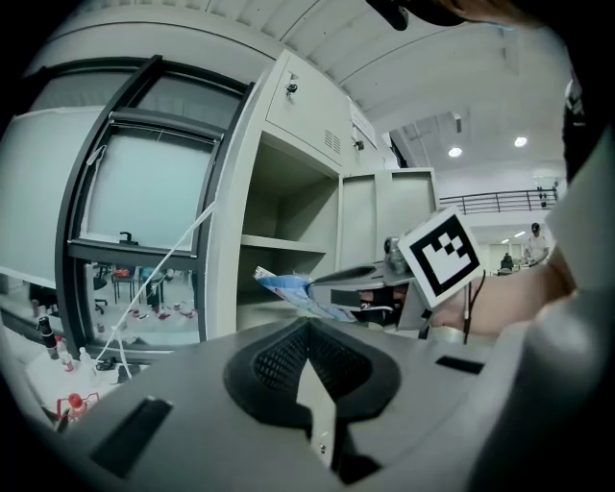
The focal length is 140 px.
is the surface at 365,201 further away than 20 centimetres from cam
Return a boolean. True
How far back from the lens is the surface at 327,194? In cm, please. Around 45.7 centimetres.
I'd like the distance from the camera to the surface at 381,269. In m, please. About 0.159 metres.
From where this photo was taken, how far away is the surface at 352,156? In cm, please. I'd estimate 44.6 centimetres.
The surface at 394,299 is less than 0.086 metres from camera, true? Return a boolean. False
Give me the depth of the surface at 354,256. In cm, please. Estimated at 36.8 centimetres.
